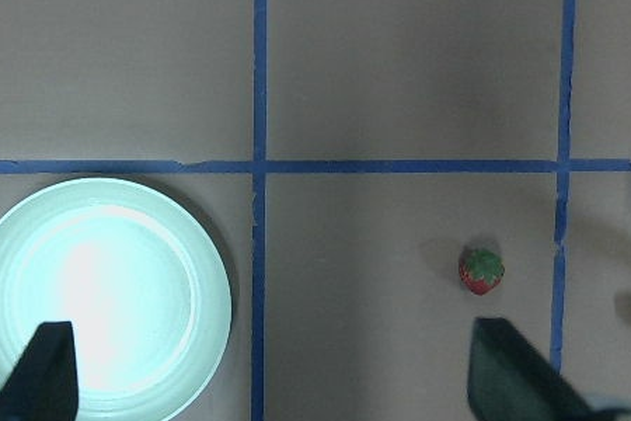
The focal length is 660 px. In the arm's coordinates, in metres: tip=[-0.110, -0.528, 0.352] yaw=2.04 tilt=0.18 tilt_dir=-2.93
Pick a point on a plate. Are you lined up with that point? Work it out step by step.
Plate: pixel (103, 254)
Spot straight below the gripper: (229, 216)
Offset right in the picture: about -0.098 m
Offset up in the picture: about -0.027 m
Picture right, in the arm's axes = (cos(yaw), sin(yaw)) = (cos(2.04), sin(2.04)) = (-0.452, 0.892)
Picture up, in the arm's axes = (-sin(yaw), cos(yaw)) = (-0.892, -0.452)
Move = offset right * picture right + offset up * picture up = -0.098 * (-0.452, 0.892) + (-0.027) * (-0.892, -0.452) = (0.068, -0.075) m
Goal = tip + move = (-0.110, -0.528) + (0.068, -0.075) = (-0.042, -0.603) m
Distance to move = sqrt(0.068^2 + (-0.075)^2) = 0.101 m
Lined up (within 0.02 m)? 0.101 >= 0.02, so no
